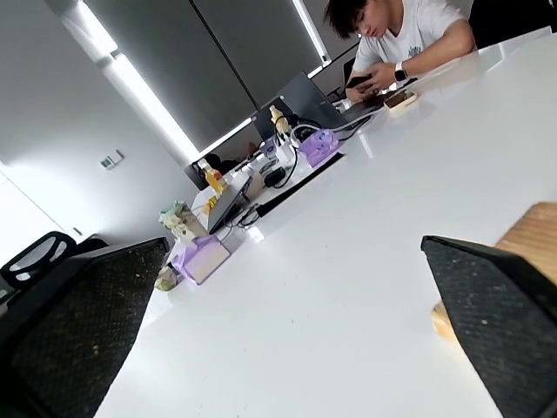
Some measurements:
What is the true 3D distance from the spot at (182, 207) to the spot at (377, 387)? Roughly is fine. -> approx. 0.58m
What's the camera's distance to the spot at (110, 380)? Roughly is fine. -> approx. 0.07m
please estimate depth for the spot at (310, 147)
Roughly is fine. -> approx. 0.73m
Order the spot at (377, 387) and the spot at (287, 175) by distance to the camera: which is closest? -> the spot at (377, 387)
